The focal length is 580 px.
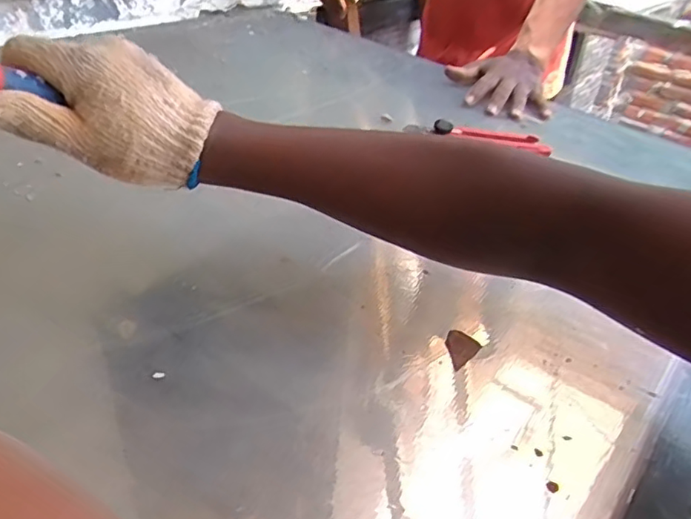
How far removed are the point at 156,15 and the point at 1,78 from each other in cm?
65.9

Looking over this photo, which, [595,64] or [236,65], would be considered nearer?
[236,65]

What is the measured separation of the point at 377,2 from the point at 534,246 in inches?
42.09

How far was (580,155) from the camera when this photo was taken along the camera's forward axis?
723mm

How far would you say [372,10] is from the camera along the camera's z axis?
1.294 m

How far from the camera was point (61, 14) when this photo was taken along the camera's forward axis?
793 millimetres

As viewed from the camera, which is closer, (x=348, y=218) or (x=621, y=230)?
(x=621, y=230)

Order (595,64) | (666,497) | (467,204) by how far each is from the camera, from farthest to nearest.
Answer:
1. (595,64)
2. (467,204)
3. (666,497)

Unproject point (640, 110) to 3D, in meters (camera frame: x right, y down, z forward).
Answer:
(1.281, -0.644, 2.517)

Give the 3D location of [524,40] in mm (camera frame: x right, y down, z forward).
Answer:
(253, -309, 819)

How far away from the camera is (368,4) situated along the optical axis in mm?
1281

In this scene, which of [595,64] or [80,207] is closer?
[80,207]

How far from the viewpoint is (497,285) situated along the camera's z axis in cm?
44.4

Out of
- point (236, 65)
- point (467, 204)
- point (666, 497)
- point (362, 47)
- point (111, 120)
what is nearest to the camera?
point (666, 497)

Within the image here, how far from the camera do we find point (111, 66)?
1.142 feet

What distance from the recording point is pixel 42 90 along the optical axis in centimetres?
34.3

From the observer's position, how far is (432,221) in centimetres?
39.5

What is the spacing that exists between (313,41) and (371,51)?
0.092 metres

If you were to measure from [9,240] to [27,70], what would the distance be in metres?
0.153

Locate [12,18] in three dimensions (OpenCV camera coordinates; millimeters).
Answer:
(-428, -311, 747)

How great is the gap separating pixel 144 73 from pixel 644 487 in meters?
0.379

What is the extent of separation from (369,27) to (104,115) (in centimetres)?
111.5

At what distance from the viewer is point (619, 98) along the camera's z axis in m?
2.533
